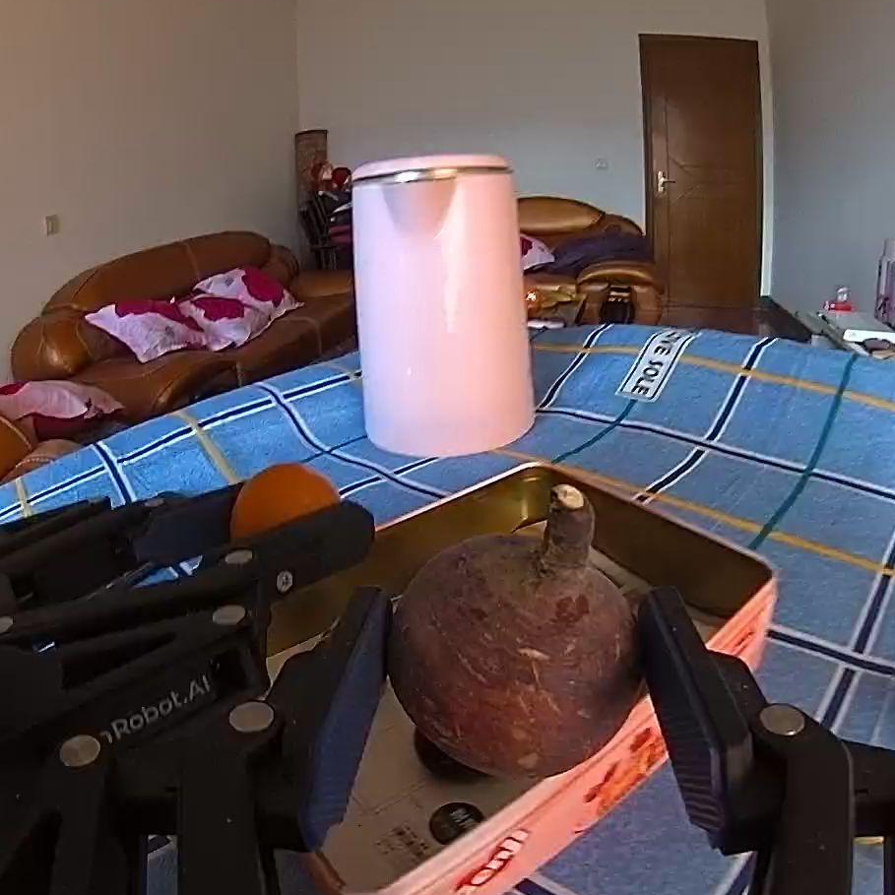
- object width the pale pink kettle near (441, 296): 12.1 centimetres
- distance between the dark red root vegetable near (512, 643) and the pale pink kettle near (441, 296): 33.6 centimetres
